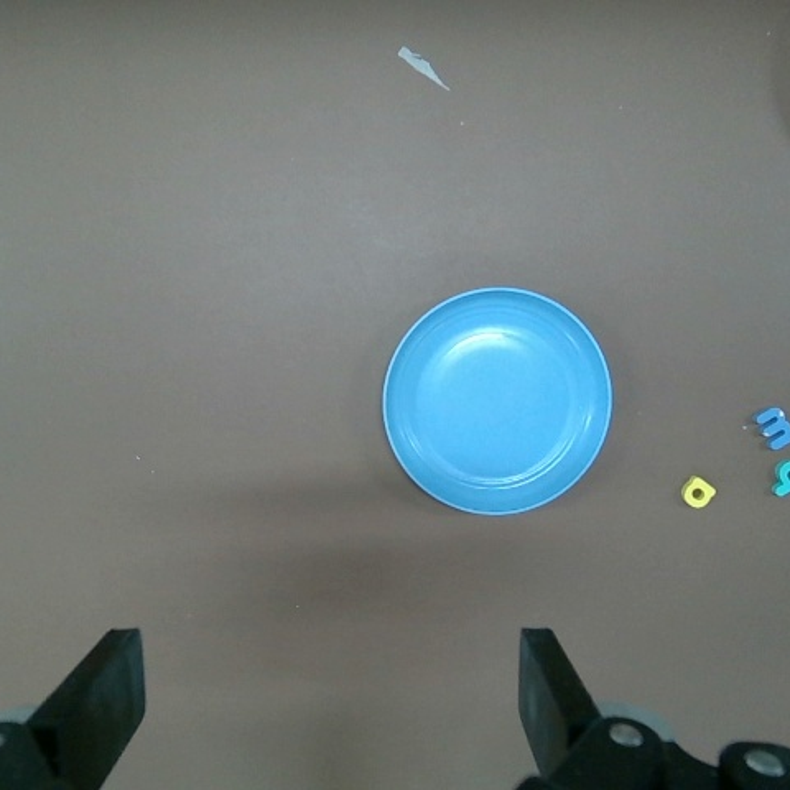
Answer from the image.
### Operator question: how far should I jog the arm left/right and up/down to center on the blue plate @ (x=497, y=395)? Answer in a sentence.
It needs 11.9 cm to the right and 3.2 cm up.

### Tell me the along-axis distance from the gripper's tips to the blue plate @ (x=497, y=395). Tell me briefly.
Around 40.6 cm forward.

